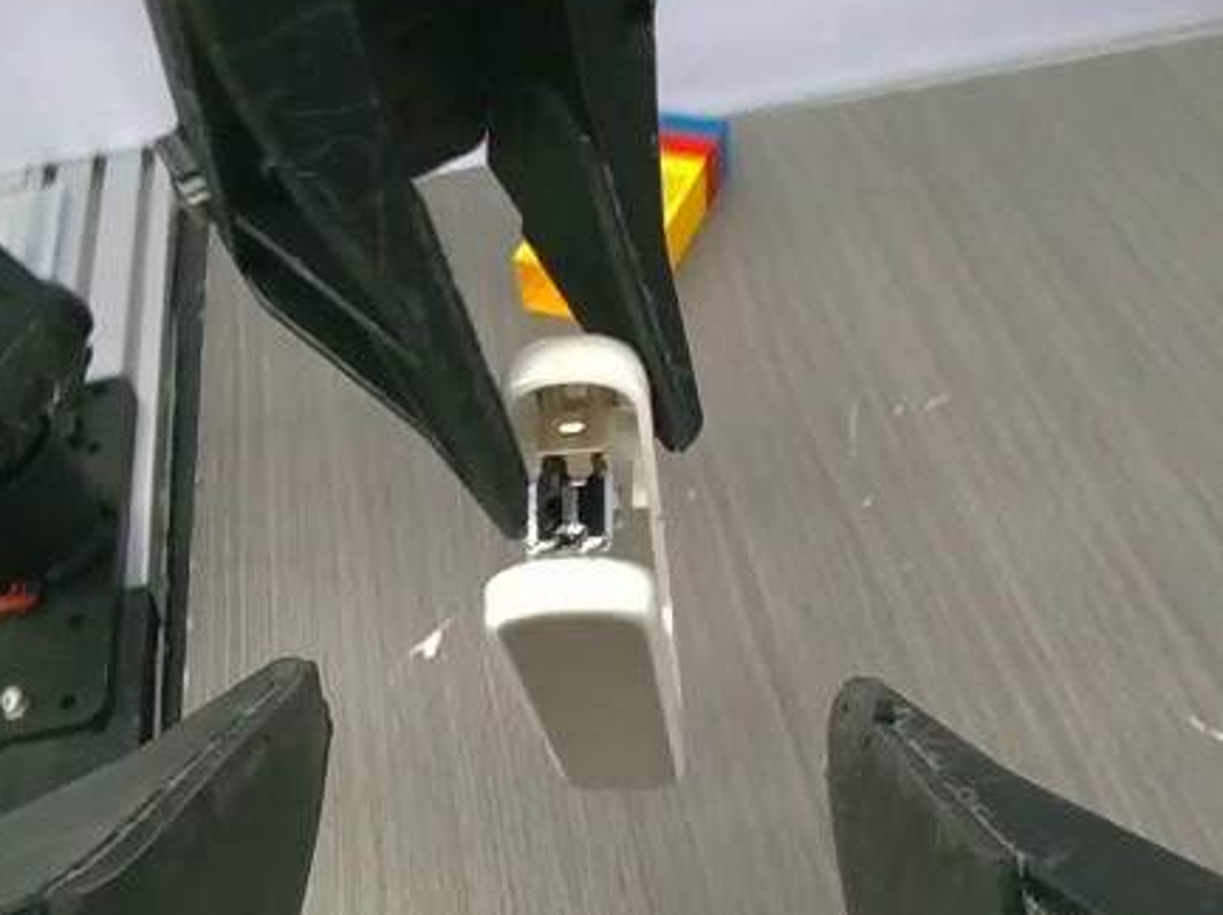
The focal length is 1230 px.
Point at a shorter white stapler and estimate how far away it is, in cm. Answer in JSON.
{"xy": [577, 608], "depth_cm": 19.8}
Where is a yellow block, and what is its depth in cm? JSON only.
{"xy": [693, 182], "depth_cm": 61.0}
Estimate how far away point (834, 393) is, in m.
0.55
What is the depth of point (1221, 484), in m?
0.50
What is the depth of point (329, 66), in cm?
17.7
